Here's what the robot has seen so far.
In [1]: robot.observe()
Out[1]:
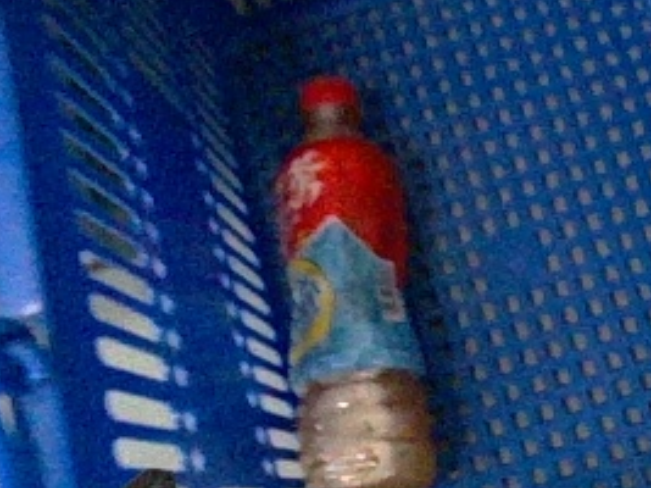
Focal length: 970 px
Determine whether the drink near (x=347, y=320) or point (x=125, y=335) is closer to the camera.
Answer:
Point (x=125, y=335)
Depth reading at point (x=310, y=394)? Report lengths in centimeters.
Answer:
46.9 cm
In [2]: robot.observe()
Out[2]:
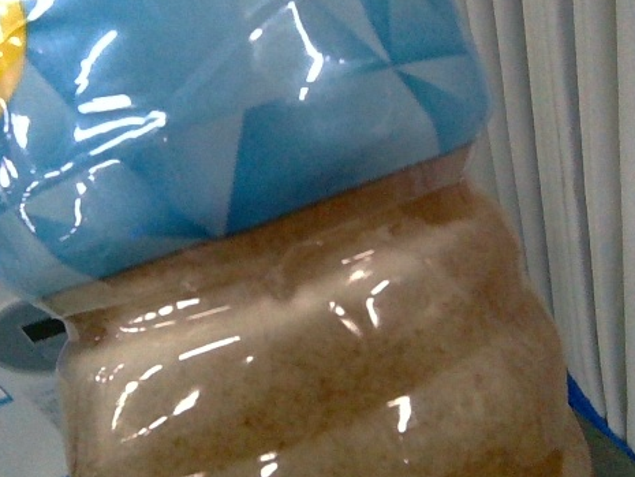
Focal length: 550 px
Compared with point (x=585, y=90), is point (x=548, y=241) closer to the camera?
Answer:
No
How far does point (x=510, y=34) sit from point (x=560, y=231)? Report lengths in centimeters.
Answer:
19.4 cm
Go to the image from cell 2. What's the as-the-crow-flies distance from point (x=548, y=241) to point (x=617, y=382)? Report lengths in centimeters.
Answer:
15.6 cm
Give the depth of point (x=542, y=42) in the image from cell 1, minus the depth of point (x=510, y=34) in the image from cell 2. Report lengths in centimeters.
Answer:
8.6 cm
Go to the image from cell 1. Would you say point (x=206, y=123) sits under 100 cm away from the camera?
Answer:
Yes
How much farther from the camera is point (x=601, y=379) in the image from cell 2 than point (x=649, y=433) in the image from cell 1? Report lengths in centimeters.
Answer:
12.1 cm
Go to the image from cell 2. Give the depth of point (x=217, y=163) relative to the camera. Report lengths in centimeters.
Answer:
9.2 cm
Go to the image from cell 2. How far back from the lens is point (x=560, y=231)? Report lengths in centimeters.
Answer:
53.6 cm
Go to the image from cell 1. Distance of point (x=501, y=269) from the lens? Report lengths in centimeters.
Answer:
52.3 cm
